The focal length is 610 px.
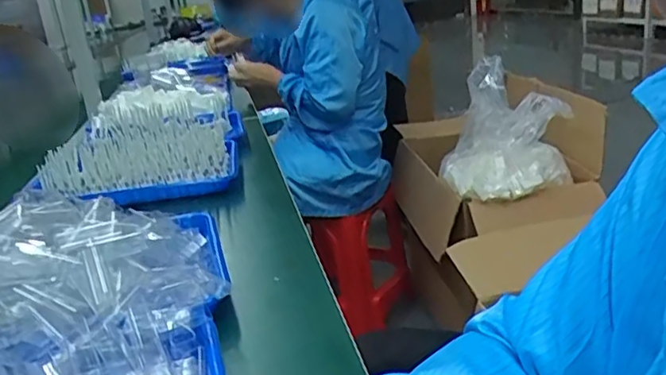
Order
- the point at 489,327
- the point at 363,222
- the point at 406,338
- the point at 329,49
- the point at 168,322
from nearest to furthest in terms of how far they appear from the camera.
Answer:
the point at 489,327
the point at 168,322
the point at 406,338
the point at 329,49
the point at 363,222

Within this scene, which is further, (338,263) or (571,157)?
(338,263)

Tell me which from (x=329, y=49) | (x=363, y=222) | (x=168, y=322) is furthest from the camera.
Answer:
(x=363, y=222)

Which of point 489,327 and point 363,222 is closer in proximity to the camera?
point 489,327

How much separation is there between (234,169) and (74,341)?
592 mm

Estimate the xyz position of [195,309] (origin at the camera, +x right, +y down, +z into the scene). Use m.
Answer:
(-0.115, 0.103, 0.513)

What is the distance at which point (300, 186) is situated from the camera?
5.363 ft

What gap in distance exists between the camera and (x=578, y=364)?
0.32 m

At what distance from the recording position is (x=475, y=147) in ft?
4.67

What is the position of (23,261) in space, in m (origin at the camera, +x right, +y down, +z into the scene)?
(-0.260, 0.062, 0.511)

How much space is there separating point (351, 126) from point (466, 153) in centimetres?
32.7

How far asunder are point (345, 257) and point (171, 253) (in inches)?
51.78

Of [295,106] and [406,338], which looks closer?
[406,338]

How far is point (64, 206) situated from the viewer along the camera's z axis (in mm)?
591

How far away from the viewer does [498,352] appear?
37.5 centimetres

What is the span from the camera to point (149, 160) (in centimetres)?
101.2

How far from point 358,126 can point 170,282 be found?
1.12 metres

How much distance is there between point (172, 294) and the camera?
0.54 metres

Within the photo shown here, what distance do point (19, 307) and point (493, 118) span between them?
3.592 feet

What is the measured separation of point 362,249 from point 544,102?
2.346 feet

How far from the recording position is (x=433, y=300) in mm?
1989

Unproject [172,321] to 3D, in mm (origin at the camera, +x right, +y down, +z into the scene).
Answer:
(-132, 110, 501)

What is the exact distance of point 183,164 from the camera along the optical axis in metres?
0.97
